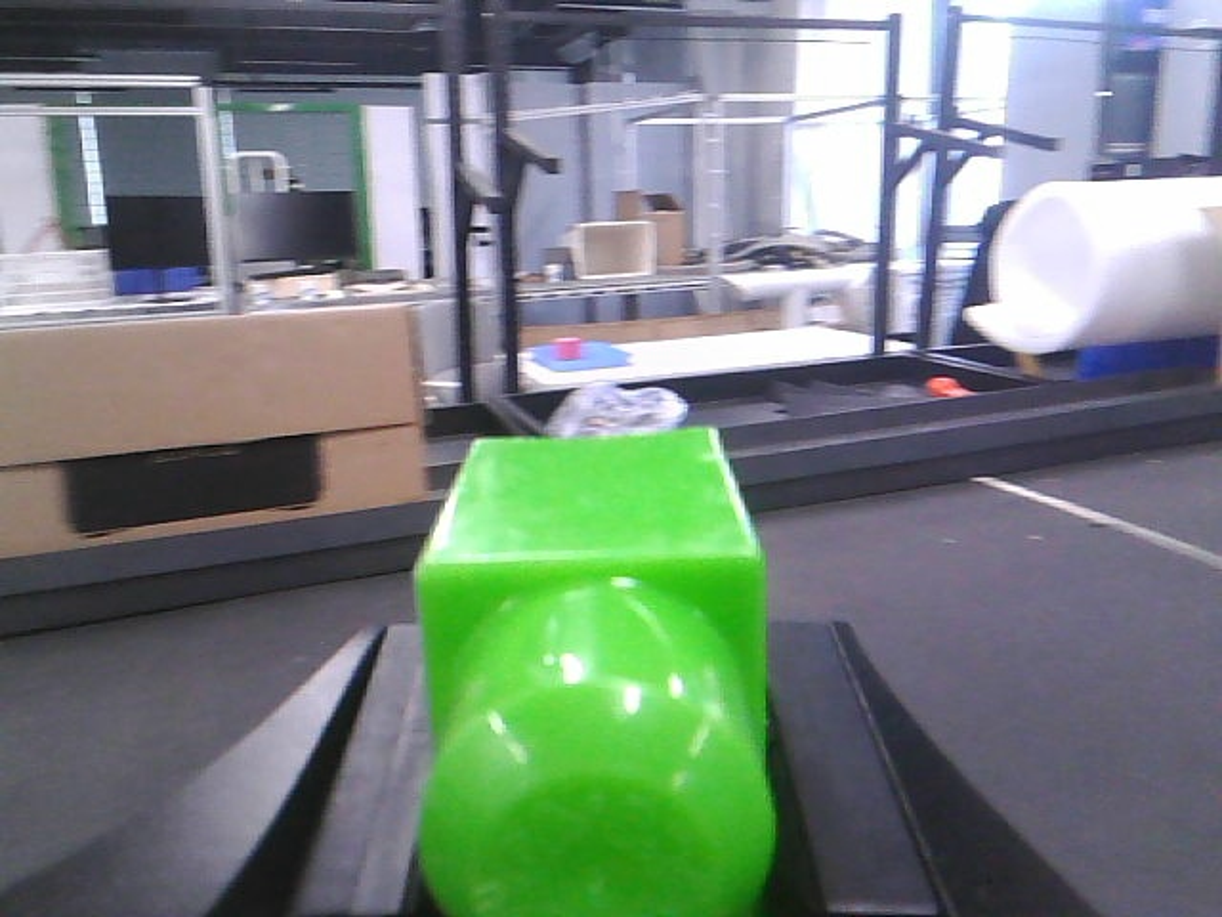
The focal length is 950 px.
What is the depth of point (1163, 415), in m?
1.415
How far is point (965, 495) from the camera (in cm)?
119.5
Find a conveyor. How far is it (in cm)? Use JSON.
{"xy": [1070, 612], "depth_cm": 87.4}
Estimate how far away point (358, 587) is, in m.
0.983
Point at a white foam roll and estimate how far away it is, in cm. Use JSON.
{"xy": [1108, 258], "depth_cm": 137.8}
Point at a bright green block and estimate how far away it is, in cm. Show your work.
Position in the image: (592, 554)
Edge pixels: (426, 676), (765, 671)
Apparent size = sqrt((765 - 426)^2 + (676 - 671)^2) = 339 px
Physical size: about 3.3 cm
Distance = focal length * physical size / apparent size = 950 * 3.3 / 339 = 9.2 cm
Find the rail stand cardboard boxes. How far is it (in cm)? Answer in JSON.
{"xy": [210, 430], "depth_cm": 92.3}
